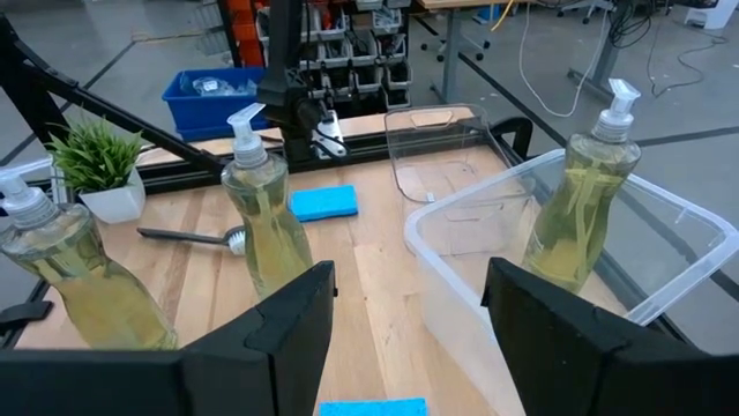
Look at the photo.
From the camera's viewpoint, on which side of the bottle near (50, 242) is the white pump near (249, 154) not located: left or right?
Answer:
left
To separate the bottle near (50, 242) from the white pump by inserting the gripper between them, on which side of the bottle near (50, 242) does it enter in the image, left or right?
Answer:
right
